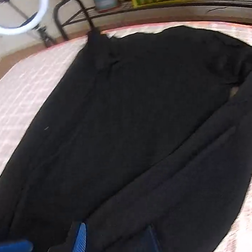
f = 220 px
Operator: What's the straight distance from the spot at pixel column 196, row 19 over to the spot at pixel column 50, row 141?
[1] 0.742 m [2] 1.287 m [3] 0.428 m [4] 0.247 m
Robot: 2
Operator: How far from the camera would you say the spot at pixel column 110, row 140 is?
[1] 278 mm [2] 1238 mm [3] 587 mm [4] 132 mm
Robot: 1
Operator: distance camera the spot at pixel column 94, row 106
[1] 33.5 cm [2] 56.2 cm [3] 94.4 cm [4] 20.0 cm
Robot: 1
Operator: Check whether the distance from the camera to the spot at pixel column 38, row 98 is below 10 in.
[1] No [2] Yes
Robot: 1
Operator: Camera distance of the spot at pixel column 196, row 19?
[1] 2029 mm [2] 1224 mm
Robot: 2
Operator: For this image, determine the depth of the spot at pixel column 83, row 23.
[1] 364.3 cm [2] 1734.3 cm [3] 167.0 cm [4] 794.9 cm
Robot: 3
